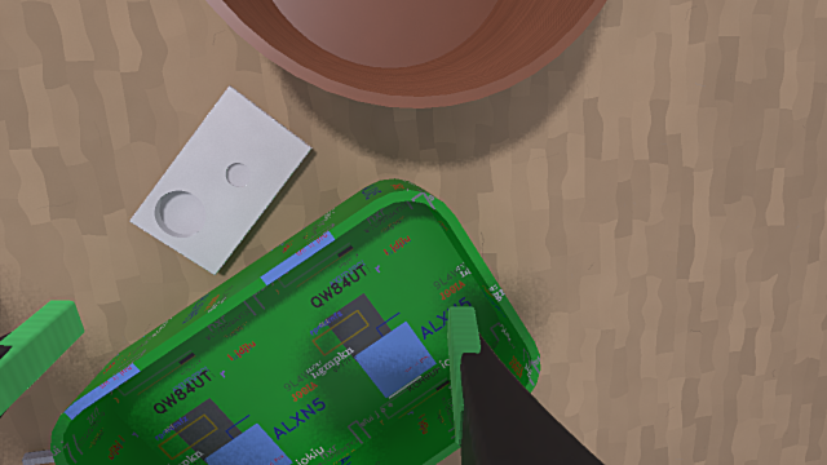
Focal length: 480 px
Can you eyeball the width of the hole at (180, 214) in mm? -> 27
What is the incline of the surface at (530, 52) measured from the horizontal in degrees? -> 80
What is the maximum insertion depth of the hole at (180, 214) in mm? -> 9
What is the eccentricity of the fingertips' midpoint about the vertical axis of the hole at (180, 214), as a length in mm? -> 70
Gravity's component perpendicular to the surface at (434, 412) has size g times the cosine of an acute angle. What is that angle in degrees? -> 90
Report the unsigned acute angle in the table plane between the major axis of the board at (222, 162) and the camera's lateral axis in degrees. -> 51
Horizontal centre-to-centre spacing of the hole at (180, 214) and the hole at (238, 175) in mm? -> 40
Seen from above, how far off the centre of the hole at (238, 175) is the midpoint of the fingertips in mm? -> 37
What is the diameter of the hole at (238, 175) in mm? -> 14
